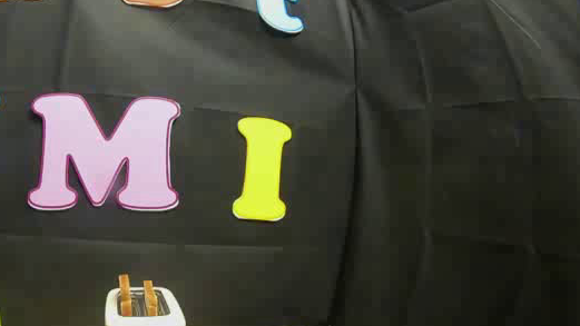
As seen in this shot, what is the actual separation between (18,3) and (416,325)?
4.567 feet

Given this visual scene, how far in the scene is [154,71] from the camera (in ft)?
2.73

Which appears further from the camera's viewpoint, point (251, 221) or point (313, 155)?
point (313, 155)

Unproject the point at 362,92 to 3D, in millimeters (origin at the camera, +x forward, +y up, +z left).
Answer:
(1135, 255, -243)

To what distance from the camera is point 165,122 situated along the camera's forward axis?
32.69 inches

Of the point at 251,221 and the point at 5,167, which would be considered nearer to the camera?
the point at 5,167

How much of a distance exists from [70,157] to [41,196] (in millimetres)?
122

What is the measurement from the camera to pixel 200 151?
869 millimetres

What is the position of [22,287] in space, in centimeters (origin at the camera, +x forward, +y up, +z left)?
(60.2, -31.1, 58.1)

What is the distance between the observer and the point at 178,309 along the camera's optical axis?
1.677 feet

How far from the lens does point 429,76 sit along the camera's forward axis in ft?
3.12

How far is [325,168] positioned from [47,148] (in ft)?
2.42

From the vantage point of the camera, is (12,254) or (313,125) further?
(313,125)

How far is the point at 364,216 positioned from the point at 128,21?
88.2 cm

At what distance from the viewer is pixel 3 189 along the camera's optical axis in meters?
0.61

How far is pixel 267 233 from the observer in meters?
0.95

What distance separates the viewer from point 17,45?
2.171ft

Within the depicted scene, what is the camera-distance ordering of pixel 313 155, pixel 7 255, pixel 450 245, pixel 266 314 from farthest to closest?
pixel 313 155 → pixel 266 314 → pixel 450 245 → pixel 7 255

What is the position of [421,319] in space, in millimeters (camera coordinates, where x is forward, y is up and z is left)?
(842, -422, -385)

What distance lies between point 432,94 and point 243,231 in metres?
0.68

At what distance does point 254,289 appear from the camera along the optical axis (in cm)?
91.3

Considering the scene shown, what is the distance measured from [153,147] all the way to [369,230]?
25.73 inches

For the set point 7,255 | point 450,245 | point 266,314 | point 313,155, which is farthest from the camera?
point 313,155
